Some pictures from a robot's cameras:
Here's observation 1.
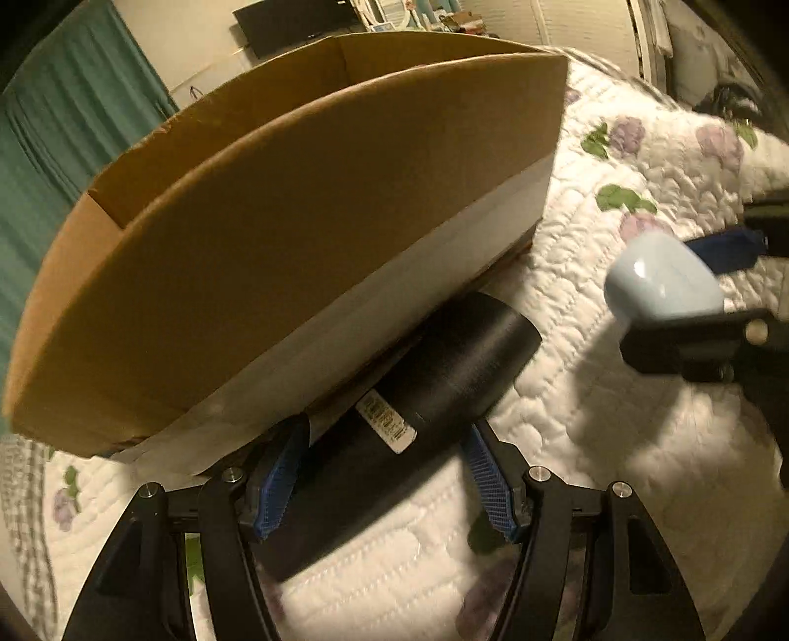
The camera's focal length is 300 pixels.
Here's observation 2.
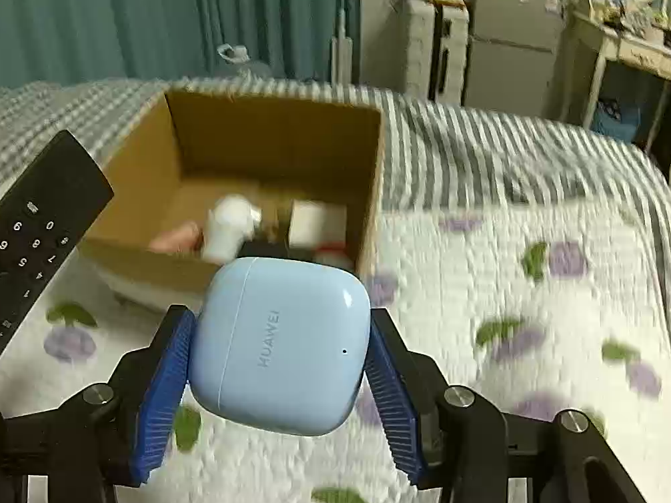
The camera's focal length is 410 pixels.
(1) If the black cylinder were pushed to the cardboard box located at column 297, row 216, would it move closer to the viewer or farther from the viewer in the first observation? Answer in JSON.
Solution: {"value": "closer"}
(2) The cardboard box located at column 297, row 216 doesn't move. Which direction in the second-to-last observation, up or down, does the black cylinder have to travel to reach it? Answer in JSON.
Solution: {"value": "up"}
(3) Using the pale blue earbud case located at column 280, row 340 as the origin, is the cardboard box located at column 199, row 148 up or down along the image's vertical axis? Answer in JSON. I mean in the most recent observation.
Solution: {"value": "up"}
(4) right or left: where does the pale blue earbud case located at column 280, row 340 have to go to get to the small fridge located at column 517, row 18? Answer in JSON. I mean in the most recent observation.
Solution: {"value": "right"}
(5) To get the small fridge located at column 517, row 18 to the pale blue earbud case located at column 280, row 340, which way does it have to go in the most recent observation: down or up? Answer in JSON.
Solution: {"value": "down"}
